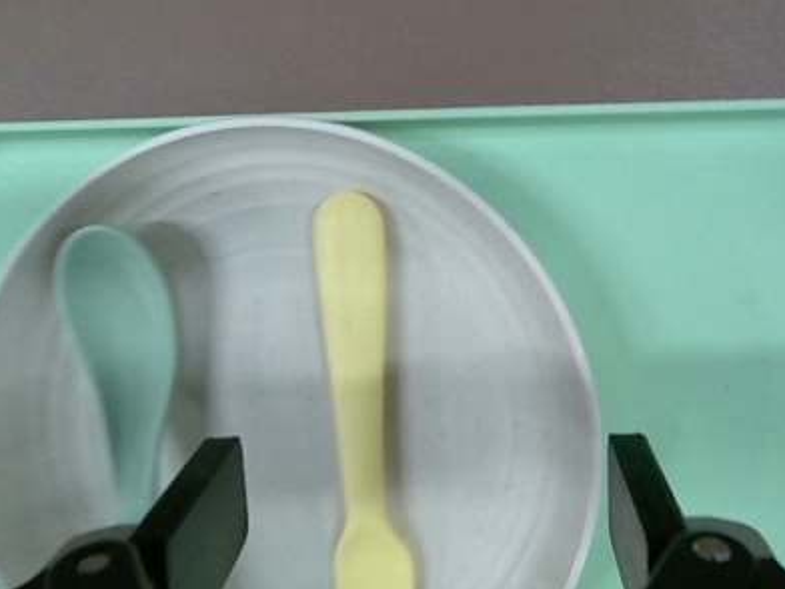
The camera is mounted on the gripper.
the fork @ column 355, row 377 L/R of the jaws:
Left.
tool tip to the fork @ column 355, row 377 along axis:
8.2 centimeters.
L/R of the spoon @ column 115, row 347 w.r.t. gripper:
Left.
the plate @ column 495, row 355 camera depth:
24.8 centimeters.
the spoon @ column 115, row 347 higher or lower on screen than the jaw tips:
Higher.
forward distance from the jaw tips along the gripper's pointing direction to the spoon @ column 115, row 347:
8.2 centimeters.
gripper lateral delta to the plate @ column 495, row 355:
Right: 1.7 centimeters.
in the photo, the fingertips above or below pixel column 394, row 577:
Above.
